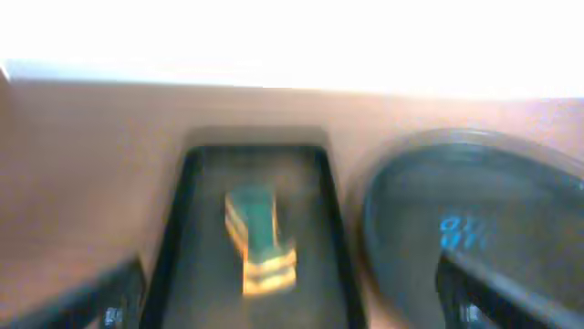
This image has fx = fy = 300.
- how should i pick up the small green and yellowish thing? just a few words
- grip its sides gently from above
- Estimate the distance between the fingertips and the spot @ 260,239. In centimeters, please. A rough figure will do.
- 21 cm
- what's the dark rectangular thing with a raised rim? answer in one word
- tray
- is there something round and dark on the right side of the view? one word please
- yes
